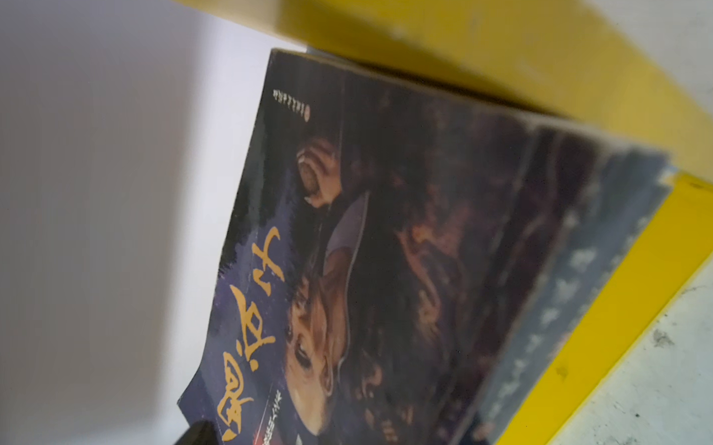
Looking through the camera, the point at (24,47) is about 22 centimeters away.
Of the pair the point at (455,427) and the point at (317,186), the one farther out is the point at (317,186).
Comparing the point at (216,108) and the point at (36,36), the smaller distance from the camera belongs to the point at (36,36).
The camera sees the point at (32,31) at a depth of 22 centimeters.
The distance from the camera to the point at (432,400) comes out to 7 centimeters.
